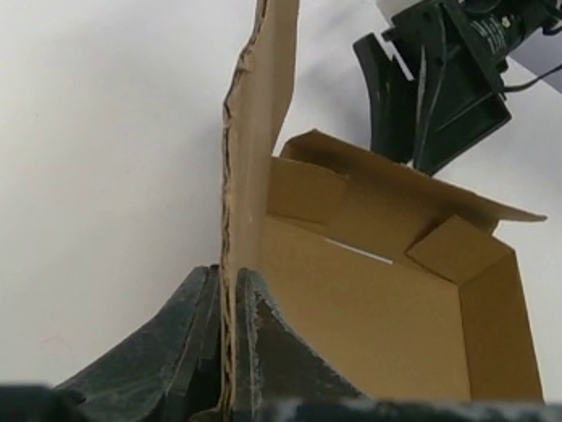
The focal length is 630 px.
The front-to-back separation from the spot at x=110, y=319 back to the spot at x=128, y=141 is 8.8 cm.
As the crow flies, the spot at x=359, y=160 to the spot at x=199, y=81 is 18.6 cm.
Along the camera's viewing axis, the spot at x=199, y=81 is 54.9 cm out.
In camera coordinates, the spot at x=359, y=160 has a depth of 43.5 cm.
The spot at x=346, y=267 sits 48.2 cm from the camera.
